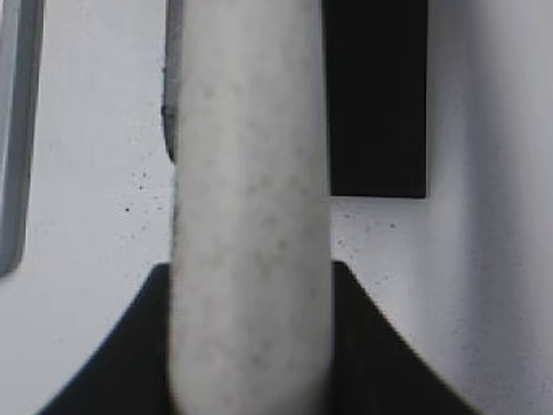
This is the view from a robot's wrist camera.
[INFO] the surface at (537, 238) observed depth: 24.4 cm.
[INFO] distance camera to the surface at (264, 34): 9.3 cm.
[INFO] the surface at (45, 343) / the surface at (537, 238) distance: 16.3 cm.
